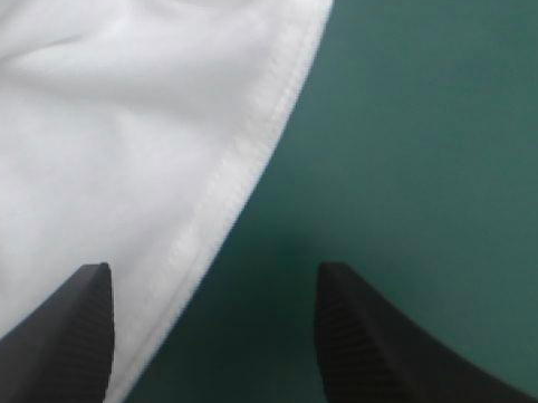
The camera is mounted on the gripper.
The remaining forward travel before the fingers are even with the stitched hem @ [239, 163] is 30 mm.
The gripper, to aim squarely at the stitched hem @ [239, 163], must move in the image up.
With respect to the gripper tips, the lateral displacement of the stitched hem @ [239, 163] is 8 mm right.
